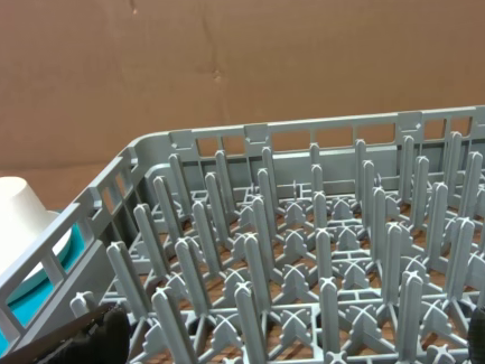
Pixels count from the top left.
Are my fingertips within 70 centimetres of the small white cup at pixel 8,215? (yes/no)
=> Yes.
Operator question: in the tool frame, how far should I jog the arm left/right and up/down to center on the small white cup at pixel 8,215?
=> 30.7 centimetres left, 11.0 centimetres down.
